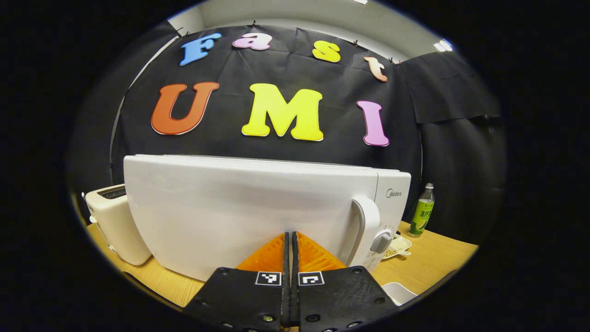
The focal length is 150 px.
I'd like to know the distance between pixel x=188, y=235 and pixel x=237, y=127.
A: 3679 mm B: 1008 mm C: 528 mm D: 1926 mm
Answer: C: 528 mm
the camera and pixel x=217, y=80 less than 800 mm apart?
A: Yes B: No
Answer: A: Yes
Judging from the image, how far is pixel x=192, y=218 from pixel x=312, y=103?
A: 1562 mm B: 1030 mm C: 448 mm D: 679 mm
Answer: D: 679 mm
